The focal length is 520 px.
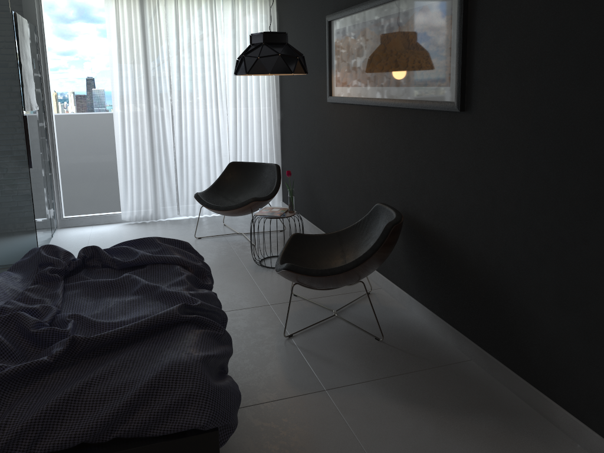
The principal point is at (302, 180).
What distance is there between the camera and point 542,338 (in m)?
2.33

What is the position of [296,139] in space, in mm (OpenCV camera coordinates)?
(-54, -434, 5577)

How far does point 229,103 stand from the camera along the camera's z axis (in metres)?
5.90

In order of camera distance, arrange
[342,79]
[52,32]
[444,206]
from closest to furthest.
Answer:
1. [444,206]
2. [342,79]
3. [52,32]

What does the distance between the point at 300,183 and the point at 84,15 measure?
2.85m

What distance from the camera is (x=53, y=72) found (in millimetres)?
5414

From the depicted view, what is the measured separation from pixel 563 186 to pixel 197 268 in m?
1.77

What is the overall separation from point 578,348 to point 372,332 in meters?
1.26

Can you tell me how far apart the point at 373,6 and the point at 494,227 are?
5.95ft

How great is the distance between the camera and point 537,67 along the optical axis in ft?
7.37

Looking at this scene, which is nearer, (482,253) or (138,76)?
(482,253)

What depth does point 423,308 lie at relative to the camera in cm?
328

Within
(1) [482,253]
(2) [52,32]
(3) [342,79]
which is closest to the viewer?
(1) [482,253]

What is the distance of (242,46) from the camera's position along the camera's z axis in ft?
19.3

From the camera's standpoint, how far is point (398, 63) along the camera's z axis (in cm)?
337

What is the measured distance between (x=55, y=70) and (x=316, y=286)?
12.9 ft

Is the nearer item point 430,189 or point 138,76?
point 430,189

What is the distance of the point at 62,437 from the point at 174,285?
2.99 feet

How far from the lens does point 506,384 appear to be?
101 inches

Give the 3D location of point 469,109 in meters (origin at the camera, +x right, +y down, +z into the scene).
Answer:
(0.87, -0.37, 2.71)

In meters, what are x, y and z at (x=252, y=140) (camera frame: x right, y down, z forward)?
(-0.58, -0.46, 6.06)

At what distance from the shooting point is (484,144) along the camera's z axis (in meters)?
2.62

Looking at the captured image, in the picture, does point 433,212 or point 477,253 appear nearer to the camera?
point 477,253
